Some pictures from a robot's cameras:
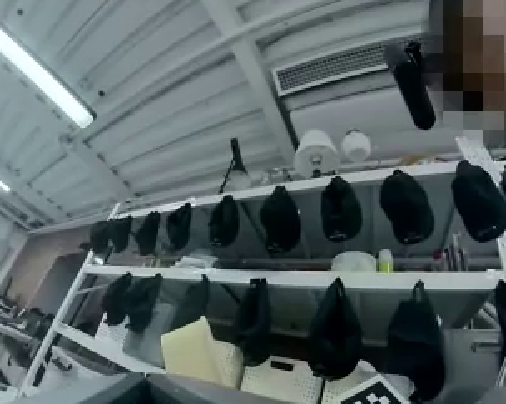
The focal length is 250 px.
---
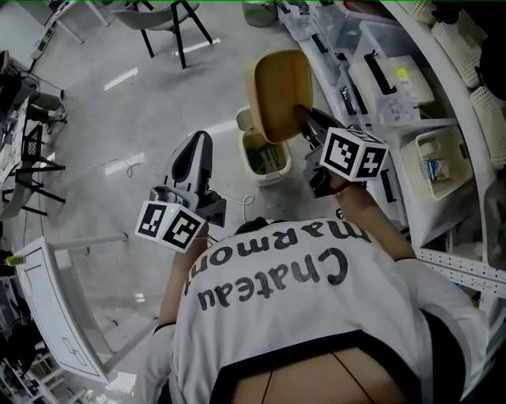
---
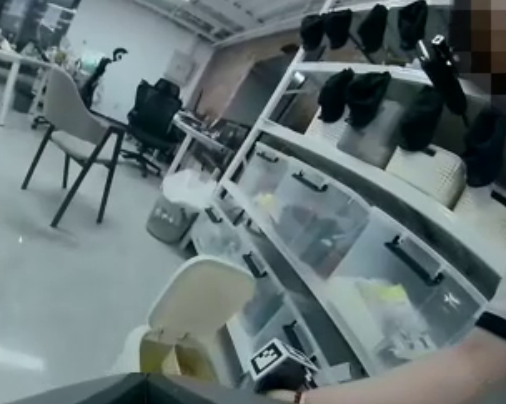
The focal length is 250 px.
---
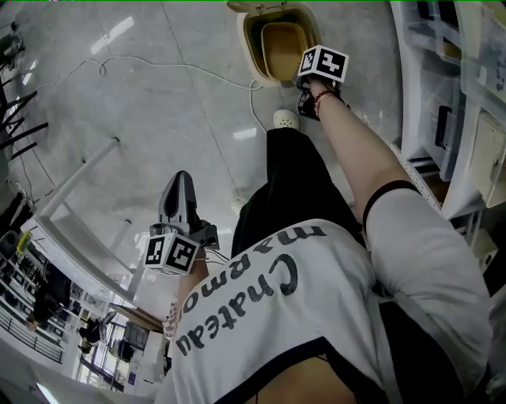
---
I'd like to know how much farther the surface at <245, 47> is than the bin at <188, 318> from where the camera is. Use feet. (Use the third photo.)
11.9 feet
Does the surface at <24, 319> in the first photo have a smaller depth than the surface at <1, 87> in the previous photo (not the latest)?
yes
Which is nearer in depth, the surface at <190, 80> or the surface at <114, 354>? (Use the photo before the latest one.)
the surface at <114, 354>
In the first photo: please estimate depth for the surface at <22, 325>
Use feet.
5.6 feet
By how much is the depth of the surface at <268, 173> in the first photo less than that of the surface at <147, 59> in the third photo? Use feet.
9.8 feet
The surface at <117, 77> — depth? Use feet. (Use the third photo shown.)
14.5 feet
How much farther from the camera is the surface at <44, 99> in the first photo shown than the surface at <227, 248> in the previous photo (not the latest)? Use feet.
2.0 feet
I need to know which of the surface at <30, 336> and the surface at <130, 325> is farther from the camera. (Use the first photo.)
the surface at <30, 336>
